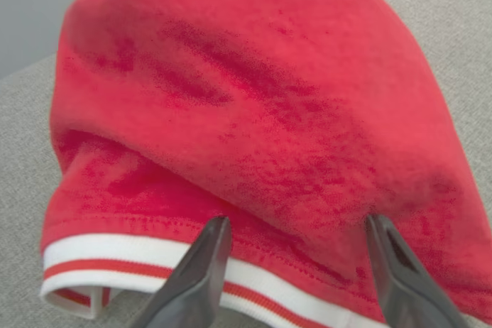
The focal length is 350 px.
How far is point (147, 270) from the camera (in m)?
0.10
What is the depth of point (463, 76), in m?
0.24
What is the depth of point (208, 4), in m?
0.09
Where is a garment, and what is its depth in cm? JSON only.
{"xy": [248, 106], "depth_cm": 9.7}
